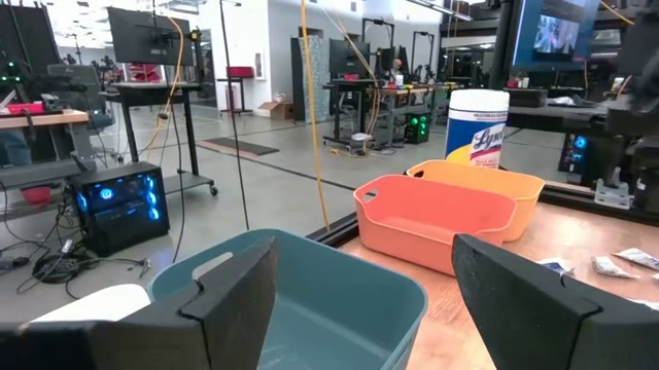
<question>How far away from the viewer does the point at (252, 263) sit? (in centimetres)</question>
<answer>8.4</answer>
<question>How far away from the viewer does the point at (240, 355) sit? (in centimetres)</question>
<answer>7.5</answer>
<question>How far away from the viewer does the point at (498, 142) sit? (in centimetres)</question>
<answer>63.0</answer>
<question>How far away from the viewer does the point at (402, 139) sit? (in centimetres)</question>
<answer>441.8</answer>
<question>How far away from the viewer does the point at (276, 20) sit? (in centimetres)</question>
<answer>482.2</answer>
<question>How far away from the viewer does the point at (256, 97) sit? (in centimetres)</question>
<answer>520.7</answer>
